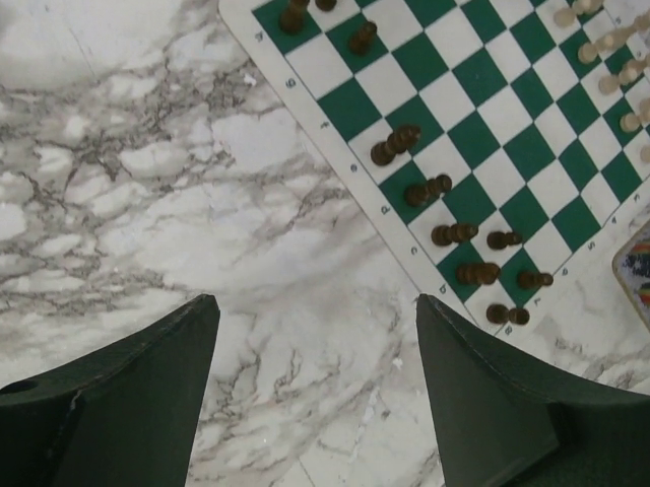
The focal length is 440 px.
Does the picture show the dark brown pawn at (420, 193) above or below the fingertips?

above

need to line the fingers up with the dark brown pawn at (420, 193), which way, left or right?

right

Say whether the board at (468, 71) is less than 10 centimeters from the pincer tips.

no

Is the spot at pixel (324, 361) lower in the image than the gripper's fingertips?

yes

